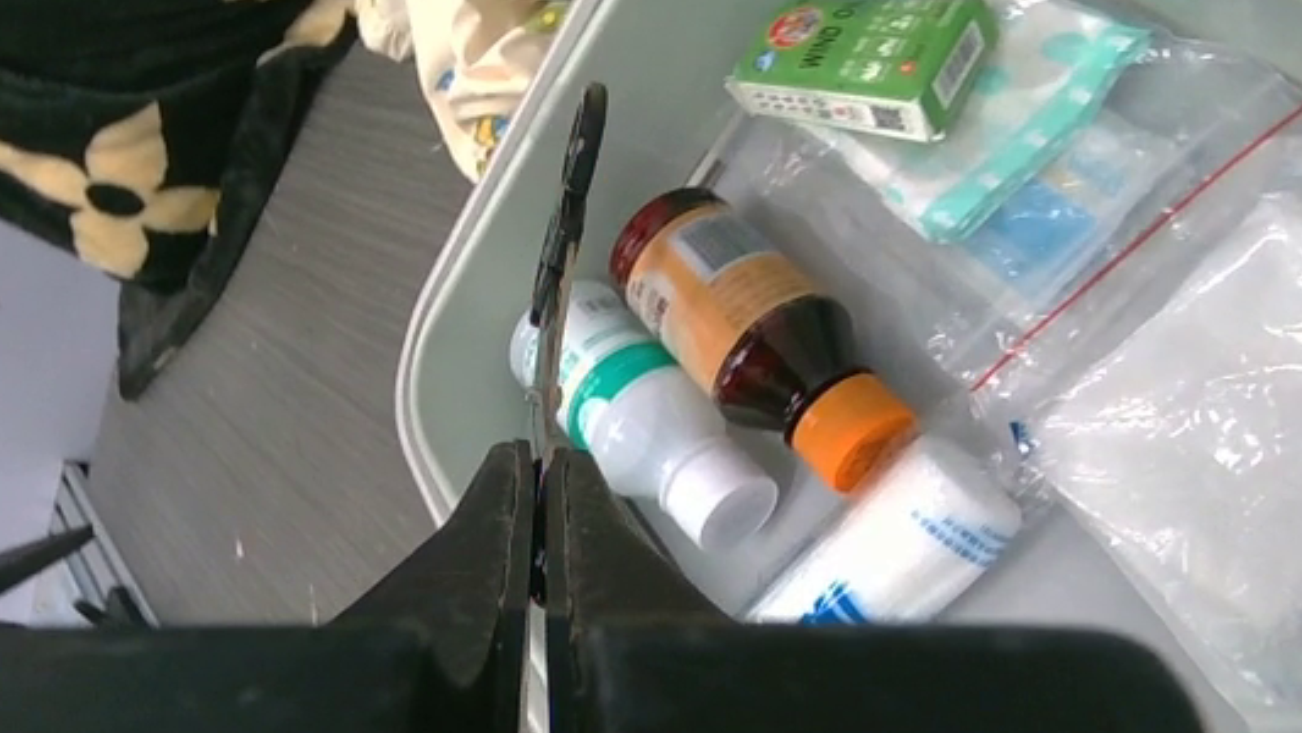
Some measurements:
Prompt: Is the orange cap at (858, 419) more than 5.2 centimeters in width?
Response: No

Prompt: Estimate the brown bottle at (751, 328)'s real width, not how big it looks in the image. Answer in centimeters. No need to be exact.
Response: Somewhere near 4 centimeters.

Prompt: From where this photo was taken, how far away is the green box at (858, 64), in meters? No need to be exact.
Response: Somewhere near 0.24 meters.

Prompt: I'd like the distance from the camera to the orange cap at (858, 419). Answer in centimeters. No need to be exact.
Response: 24 centimeters.

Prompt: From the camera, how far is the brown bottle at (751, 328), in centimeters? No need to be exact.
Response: About 26 centimeters.

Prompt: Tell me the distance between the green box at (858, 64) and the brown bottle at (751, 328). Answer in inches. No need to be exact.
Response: Approximately 3 inches.

